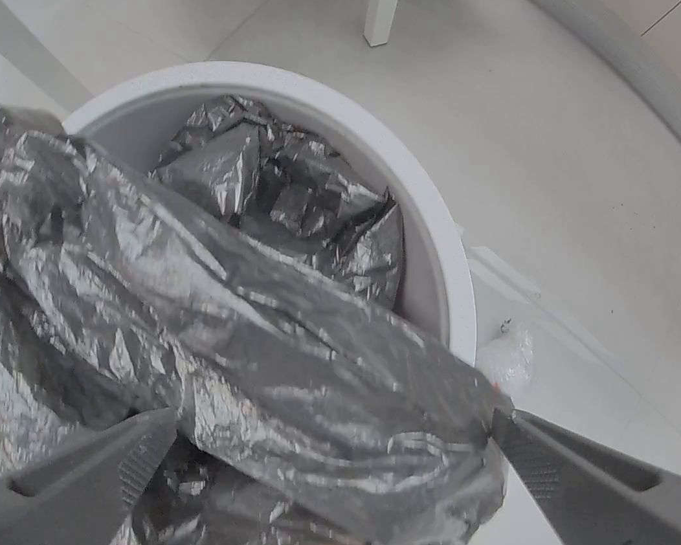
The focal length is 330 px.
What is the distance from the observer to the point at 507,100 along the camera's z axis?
0.405 meters

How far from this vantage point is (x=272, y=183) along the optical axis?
14.7 cm

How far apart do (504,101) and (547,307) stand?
11.07 inches

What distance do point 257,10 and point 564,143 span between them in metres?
0.481

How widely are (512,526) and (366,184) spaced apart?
48.9cm

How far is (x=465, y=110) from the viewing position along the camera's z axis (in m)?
0.398

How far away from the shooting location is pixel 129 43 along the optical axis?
1.202 ft

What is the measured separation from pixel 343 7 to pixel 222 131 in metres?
0.409

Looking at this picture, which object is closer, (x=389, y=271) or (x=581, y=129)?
(x=389, y=271)

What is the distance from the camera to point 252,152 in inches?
5.09

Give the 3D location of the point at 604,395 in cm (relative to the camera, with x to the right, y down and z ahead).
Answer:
(37.0, 17.7, 38.8)

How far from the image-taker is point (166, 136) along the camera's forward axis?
0.143m

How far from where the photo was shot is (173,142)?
0.460 feet

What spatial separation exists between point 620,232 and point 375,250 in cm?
47.9

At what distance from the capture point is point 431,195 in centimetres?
13.3

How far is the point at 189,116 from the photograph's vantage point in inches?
5.36

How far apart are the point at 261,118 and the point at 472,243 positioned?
12.62 inches

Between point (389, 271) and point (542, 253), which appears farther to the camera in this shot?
point (542, 253)

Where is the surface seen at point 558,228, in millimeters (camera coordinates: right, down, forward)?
(292, -54, 399)

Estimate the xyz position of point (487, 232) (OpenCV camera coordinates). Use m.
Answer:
(0.181, -0.048, 0.391)
